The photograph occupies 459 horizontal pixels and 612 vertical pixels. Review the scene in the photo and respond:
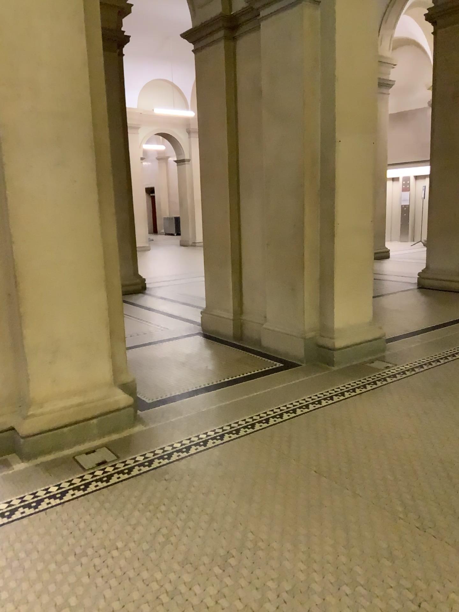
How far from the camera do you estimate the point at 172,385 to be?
4117 millimetres

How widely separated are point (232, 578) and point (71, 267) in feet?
6.44

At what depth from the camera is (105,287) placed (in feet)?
10.6

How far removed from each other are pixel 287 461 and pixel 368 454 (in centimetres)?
47

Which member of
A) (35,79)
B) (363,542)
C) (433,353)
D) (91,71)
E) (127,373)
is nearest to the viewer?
(363,542)

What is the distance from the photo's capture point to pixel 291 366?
14.8ft

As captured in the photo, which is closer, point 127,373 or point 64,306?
point 64,306

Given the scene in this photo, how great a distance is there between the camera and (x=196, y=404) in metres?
3.71

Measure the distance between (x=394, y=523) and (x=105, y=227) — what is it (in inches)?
90.5

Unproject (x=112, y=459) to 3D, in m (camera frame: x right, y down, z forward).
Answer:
(-0.67, 0.92, 2.91)

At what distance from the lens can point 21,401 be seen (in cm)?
310

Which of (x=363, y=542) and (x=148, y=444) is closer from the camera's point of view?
(x=363, y=542)

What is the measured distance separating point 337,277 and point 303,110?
1471mm

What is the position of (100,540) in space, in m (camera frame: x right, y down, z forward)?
(-0.56, 1.05, 2.20)

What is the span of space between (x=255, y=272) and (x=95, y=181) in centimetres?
223

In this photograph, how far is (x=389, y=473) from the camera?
266cm

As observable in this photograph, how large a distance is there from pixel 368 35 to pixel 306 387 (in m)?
3.06

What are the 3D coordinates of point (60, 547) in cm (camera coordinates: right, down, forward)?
(-72, 106, 217)

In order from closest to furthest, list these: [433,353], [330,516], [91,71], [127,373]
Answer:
[330,516]
[91,71]
[127,373]
[433,353]

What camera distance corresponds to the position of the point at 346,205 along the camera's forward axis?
445cm

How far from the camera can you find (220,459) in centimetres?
288

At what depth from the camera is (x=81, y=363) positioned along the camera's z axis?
3215 millimetres

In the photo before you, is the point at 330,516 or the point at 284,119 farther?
the point at 284,119
